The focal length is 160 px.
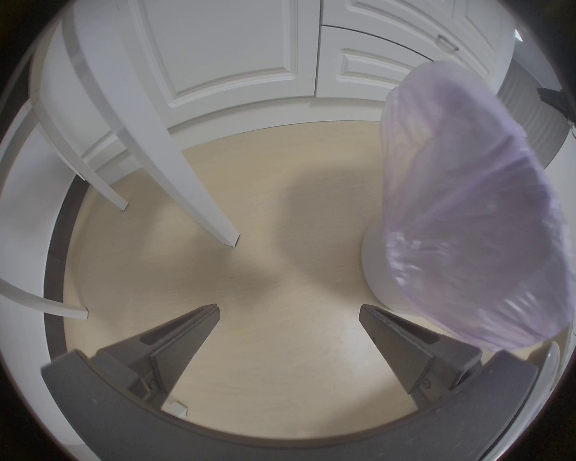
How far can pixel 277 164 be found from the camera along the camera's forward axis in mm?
332

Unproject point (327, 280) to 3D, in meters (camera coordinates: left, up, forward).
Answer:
(-0.062, -0.077, 0.232)

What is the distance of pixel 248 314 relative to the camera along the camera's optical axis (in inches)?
8.42

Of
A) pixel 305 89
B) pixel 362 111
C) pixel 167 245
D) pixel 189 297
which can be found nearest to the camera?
pixel 189 297

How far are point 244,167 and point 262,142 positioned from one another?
99 millimetres

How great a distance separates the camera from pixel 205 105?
0.281m

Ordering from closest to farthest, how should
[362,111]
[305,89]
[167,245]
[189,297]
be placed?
[189,297], [167,245], [305,89], [362,111]

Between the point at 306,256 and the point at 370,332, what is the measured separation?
0.565ft

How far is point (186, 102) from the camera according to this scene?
25.5 cm

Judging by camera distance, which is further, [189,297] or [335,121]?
[335,121]

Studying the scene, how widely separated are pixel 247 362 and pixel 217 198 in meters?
0.298

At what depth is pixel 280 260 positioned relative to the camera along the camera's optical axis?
24.7 centimetres

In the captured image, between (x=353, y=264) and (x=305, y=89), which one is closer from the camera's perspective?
(x=353, y=264)

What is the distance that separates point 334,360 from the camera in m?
0.182

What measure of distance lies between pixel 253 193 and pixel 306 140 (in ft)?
0.690

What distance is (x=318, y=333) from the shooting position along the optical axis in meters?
0.200

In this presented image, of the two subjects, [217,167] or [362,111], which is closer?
[217,167]

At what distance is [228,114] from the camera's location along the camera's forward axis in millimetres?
325

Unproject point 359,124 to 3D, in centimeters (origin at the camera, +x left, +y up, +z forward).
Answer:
(-23.0, 33.9, 40.4)

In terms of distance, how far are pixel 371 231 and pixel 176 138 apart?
0.530 metres

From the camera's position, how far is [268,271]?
0.787 ft

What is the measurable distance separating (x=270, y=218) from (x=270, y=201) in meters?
0.036

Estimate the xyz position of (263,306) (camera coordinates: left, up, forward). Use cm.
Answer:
(3.5, -11.3, 21.9)
